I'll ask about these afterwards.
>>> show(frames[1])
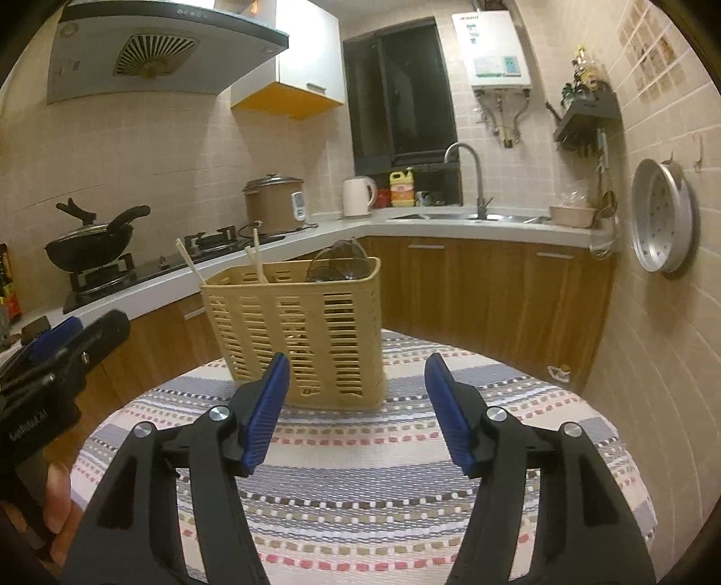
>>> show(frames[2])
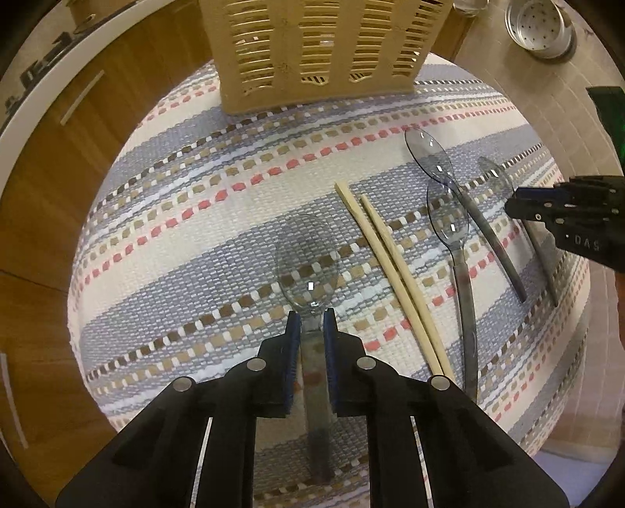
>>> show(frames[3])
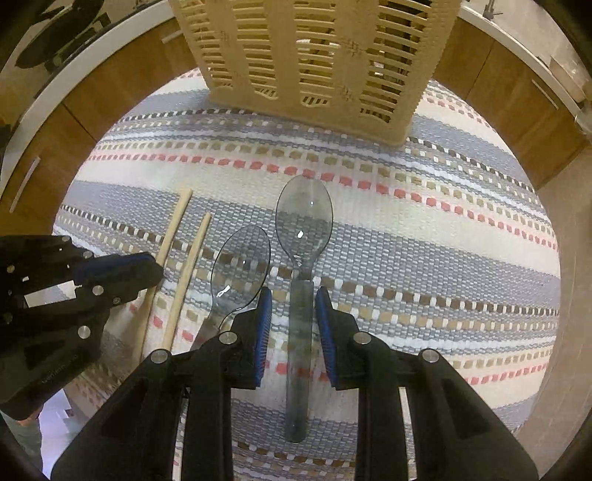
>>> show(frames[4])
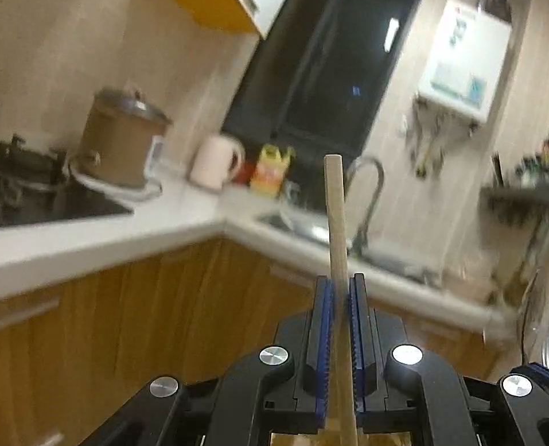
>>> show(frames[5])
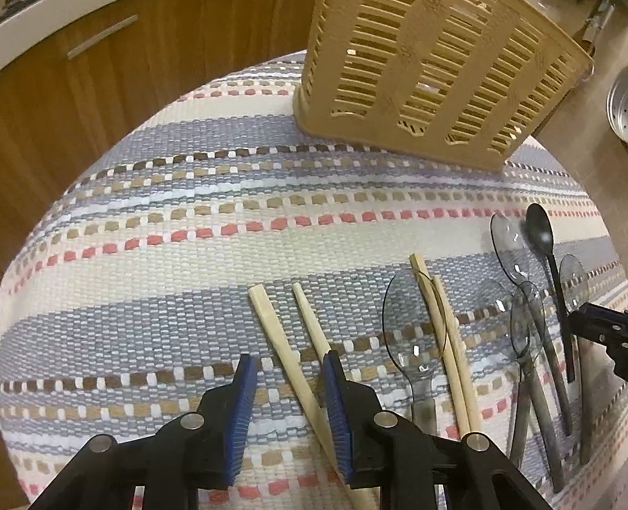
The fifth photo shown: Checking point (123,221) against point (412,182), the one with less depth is point (123,221).
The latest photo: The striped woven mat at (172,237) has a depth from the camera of 14.8 centimeters.
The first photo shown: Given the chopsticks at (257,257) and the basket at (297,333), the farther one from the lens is the chopsticks.
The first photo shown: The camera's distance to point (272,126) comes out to 133.0 centimeters.
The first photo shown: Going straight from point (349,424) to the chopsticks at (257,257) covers 21.2 centimeters.
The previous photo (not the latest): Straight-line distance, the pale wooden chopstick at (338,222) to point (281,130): 164.4 centimeters.
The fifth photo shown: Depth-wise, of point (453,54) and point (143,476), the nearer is point (143,476).
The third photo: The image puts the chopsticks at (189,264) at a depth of 14.0 centimeters.
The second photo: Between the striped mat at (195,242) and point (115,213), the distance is 8.7 centimeters.
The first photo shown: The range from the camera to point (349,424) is 26.3 centimeters.
